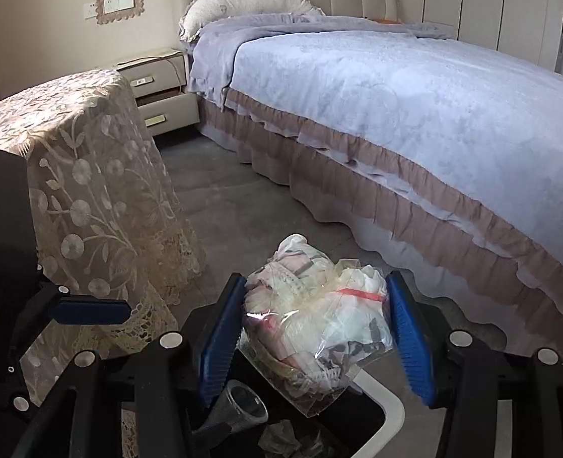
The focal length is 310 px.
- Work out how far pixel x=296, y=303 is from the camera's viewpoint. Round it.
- It's roughly 10 centimeters from the lens.
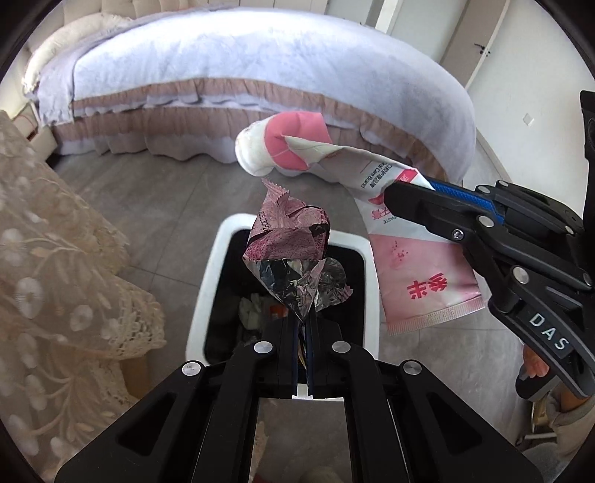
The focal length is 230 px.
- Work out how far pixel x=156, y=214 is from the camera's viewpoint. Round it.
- It's roughly 59 centimeters from the lens.
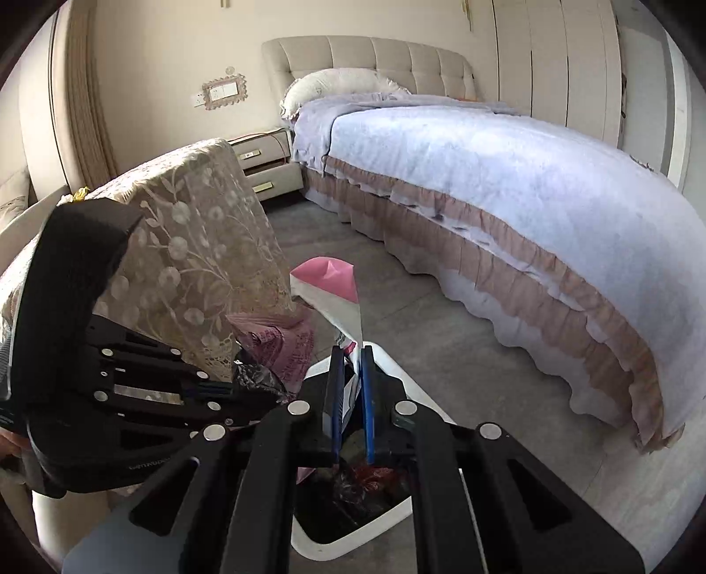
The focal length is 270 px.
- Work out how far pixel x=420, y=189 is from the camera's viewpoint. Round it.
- It's roughly 67 centimeters from the lens.
